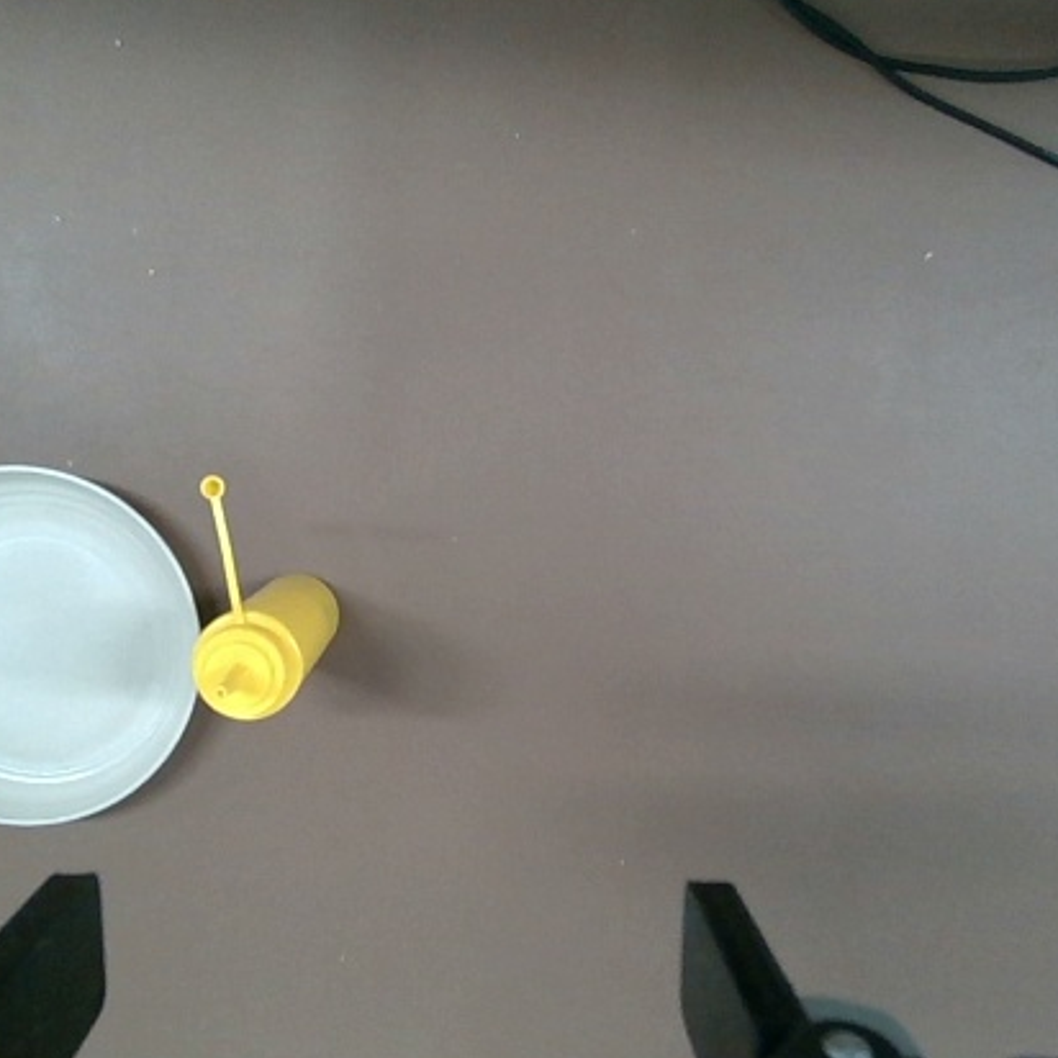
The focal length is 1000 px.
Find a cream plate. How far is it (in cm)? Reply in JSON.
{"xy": [16, 615], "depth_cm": 55.5}
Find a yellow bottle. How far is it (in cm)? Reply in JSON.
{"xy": [258, 653], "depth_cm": 41.5}
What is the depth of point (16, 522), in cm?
54.7
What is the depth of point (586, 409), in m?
0.556
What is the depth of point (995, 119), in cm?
54.5
